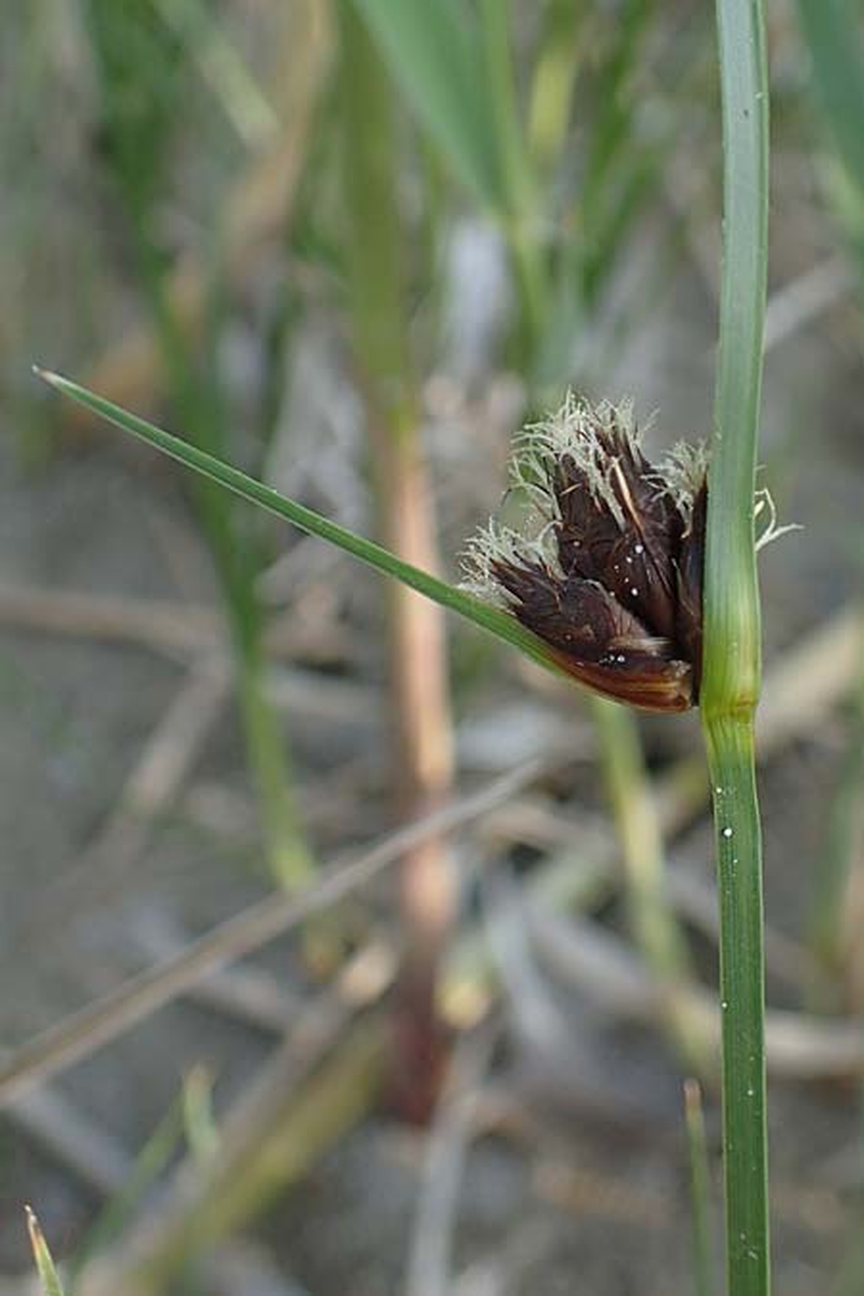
### I need the actual distance from the reddish brown stalk at x=415, y=772 to the green grass blade at x=313, y=523, not the on-screen one. No need to be exact.
Roughly 14 cm.

### In terms of depth, which comes first from the camera: the green grass blade at x=313, y=523 or the reddish brown stalk at x=415, y=772?
The green grass blade.

